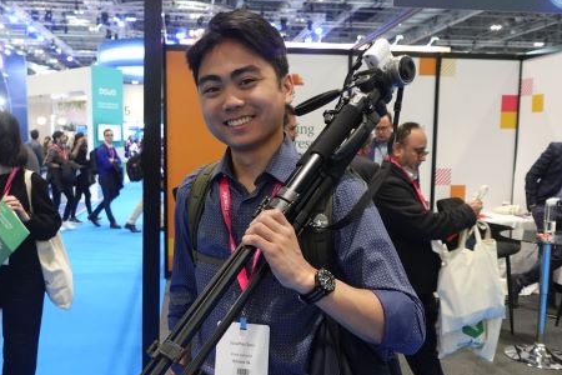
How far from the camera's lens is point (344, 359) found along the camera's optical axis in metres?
0.97

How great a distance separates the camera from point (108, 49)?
14.8m

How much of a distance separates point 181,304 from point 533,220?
4.48 meters

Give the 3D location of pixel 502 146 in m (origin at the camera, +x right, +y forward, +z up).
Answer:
(2.47, 6.01, 0.45)

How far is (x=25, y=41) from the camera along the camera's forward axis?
59.9ft

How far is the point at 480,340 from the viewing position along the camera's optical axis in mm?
2759

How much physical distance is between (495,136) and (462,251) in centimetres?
377

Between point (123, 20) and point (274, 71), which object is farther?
point (123, 20)

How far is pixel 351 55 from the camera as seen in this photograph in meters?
5.23

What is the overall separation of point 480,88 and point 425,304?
157 inches

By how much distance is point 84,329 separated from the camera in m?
4.06

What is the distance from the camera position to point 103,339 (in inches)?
152

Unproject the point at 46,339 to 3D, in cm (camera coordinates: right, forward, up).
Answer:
(-177, 382, -115)

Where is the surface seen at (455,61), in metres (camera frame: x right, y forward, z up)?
(1.86, 5.75, 1.34)

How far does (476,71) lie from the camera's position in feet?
19.2

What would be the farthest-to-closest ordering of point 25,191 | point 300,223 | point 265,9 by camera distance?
point 265,9 → point 25,191 → point 300,223

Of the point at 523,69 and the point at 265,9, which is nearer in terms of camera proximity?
the point at 523,69

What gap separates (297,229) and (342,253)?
0.14 meters

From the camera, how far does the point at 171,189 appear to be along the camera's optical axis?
17.6ft

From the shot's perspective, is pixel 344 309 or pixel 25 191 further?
pixel 25 191

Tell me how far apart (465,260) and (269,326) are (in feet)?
6.22

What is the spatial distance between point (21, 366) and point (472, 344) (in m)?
2.28

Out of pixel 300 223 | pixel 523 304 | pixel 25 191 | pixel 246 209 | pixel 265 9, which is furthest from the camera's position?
pixel 265 9
